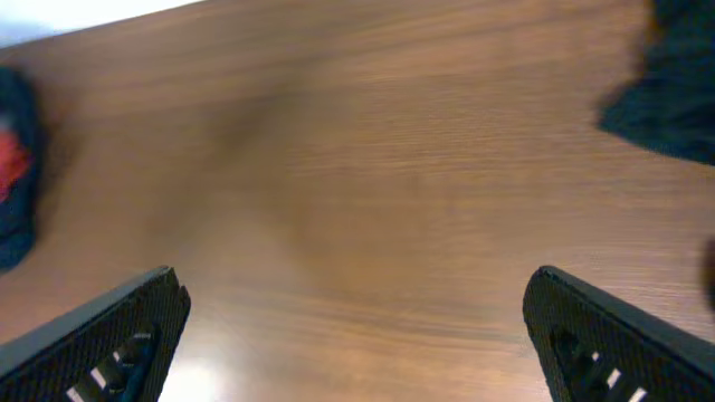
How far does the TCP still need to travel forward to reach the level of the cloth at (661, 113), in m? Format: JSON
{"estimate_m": 0.245}

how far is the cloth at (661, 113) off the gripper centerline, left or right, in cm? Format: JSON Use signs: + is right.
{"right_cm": 26.5}

